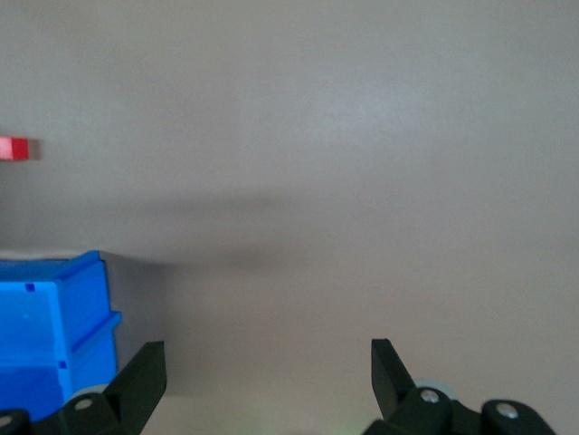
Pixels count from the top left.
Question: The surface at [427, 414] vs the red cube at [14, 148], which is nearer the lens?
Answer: the surface at [427, 414]

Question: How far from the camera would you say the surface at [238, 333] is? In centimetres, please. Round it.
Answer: 63 cm

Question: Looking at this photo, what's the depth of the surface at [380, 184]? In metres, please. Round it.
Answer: 0.57 m

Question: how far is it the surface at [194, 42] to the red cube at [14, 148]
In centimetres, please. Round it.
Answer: 33 cm

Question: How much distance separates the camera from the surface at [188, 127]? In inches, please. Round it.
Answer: 22 in

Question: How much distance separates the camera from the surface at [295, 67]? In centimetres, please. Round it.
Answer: 54 cm

